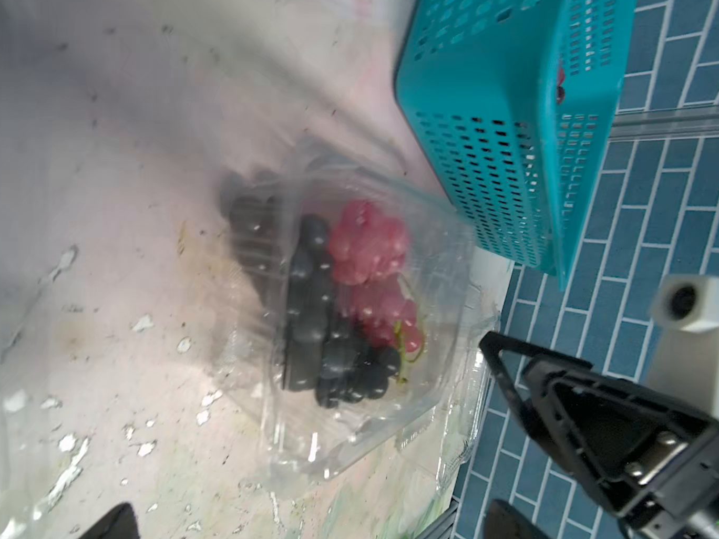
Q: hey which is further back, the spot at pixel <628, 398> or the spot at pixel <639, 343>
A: the spot at pixel <639, 343>
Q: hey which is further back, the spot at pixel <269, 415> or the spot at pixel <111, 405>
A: the spot at pixel <269, 415>
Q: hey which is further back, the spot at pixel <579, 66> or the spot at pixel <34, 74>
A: the spot at pixel <579, 66>
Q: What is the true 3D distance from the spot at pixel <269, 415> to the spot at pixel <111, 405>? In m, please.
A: 0.093 metres
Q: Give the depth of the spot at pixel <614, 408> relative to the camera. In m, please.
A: 0.201 metres
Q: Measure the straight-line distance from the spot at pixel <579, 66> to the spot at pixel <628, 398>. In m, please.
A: 0.426 metres
